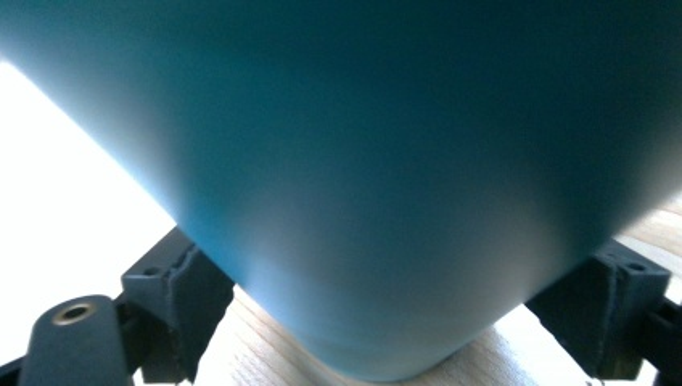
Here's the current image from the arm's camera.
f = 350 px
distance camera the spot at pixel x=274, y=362 Approximately 12.3cm
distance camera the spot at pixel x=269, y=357 Approximately 12.4cm
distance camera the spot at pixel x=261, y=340 Approximately 12.8cm
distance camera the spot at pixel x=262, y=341 Approximately 12.7cm
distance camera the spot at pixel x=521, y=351 Approximately 11.9cm
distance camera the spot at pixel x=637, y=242 Approximately 14.2cm
